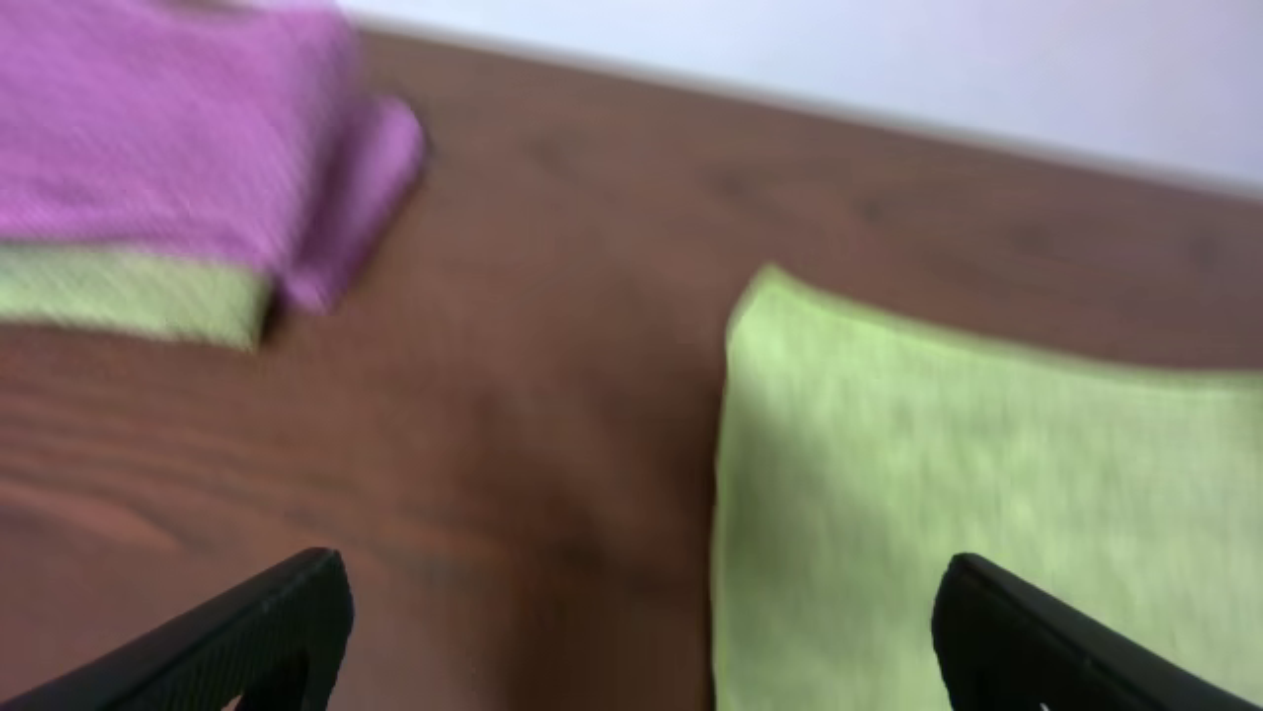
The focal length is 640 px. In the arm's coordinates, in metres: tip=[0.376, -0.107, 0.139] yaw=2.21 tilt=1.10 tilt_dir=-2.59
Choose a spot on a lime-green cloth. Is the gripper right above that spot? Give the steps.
Lime-green cloth: pixel (115, 289)
Spot straight below the gripper: below the picture
Error right in the picture ≈ -0.179 m
Error up in the picture ≈ 0.132 m
Picture right, in the arm's axes = (cos(yaw), sin(yaw)) = (cos(2.21), sin(2.21)) = (-0.597, 0.803)
Picture up, in the arm's axes = (-sin(yaw), cos(yaw)) = (-0.803, -0.597)
Move = error right × picture right + error up × picture up = -0.179 × (-0.597, 0.803) + 0.132 × (-0.803, -0.597) = (0.001, -0.223) m
New position = tip + move = (0.376, -0.107) + (0.001, -0.223) = (0.377, -0.330) m
Length of the move = √(0.001² + (-0.223)²) = 0.223 m
Lined up (within 0.02 m)? 0.223 ≥ 0.02, so no
